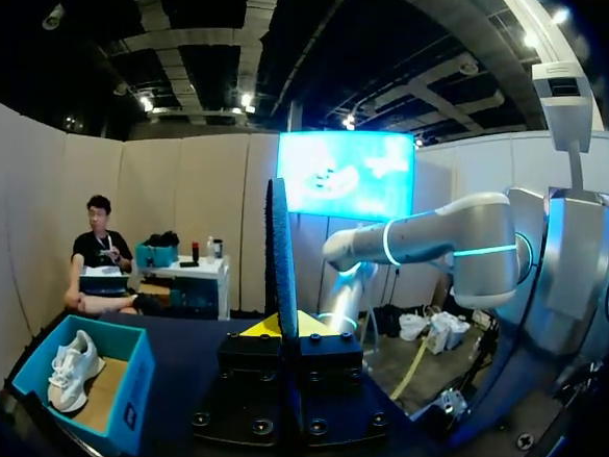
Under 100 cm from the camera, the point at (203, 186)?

no

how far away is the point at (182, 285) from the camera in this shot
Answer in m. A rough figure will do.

1.56 m

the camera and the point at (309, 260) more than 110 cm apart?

yes

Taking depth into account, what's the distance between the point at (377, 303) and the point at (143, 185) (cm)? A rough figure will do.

294 cm

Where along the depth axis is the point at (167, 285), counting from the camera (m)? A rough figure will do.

1.50 m

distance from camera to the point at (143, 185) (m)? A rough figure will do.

1.85 m

